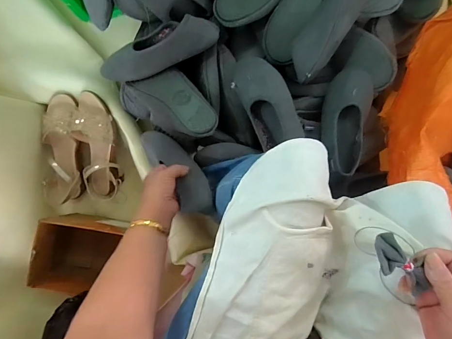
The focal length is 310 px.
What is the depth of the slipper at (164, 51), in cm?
59.2
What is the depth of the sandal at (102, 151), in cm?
71.7
